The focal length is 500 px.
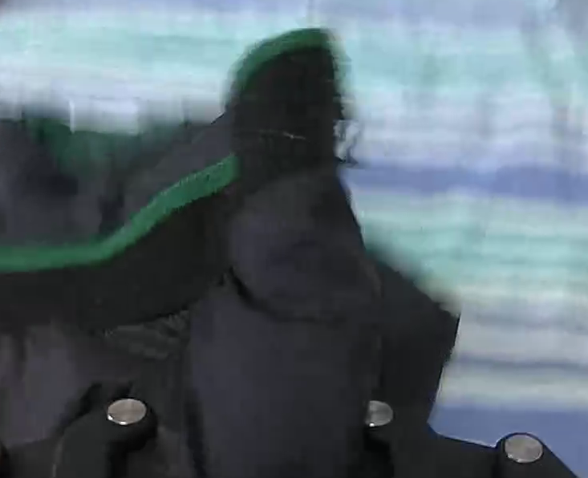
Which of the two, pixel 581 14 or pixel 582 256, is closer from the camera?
pixel 582 256

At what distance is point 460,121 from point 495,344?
0.215 m

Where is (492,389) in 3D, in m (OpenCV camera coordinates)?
(0.117, 0.090, 0.265)

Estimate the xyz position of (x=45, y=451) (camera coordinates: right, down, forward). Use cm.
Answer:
(-4.2, 3.9, 7.3)

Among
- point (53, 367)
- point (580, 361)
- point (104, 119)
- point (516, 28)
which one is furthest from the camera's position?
point (516, 28)

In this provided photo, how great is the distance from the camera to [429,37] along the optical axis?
1.711ft

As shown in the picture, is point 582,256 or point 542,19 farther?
point 542,19

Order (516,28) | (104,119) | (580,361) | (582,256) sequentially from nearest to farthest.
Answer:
(580,361)
(582,256)
(104,119)
(516,28)

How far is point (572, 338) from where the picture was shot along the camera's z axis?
0.281 m

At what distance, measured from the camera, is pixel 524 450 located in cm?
7.2

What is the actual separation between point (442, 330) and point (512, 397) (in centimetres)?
8.3

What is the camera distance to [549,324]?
0.289 m

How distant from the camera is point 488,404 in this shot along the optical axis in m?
0.259

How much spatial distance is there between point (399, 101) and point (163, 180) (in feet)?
0.830

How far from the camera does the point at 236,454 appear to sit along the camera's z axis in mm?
76

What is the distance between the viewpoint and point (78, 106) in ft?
1.472

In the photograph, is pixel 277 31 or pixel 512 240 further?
pixel 277 31

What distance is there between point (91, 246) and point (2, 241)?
6.5cm

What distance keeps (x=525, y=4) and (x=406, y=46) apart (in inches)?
9.26

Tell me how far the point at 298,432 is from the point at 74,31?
63.6 cm

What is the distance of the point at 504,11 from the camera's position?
563 mm

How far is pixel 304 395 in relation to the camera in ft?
0.272

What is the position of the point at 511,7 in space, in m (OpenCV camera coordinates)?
(0.304, -0.303, 0.571)
